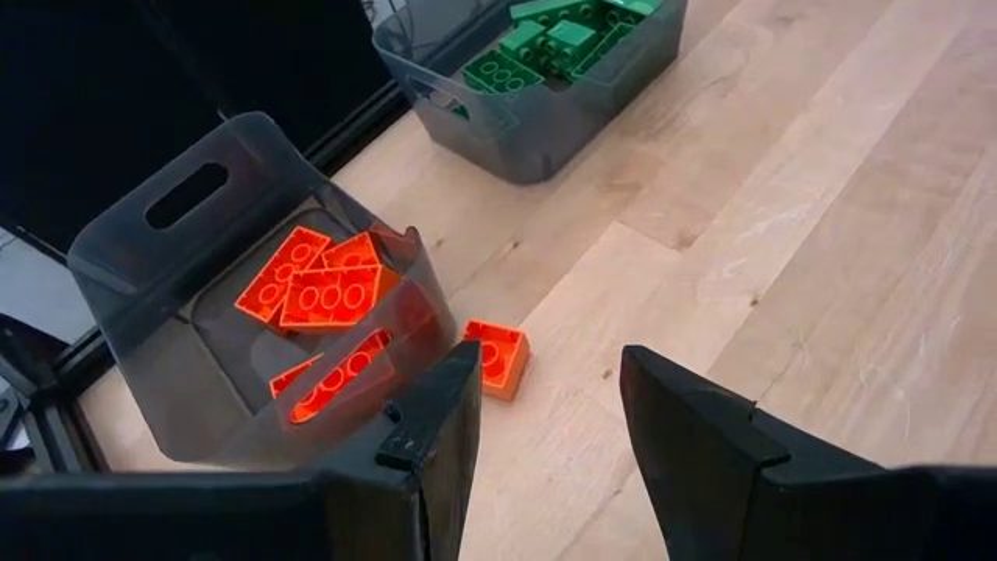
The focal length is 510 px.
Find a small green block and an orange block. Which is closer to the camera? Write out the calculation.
Small green block: pixel (496, 75), depth ≈ 35.3 cm
Orange block: pixel (260, 298), depth ≈ 30.1 cm
Comparison: 30.1 < 35.3
Closer to the camera: orange block
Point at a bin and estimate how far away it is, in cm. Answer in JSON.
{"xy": [167, 256], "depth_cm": 32.6}
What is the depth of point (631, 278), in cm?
28.2
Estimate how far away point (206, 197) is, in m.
0.338
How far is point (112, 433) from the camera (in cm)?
30.9
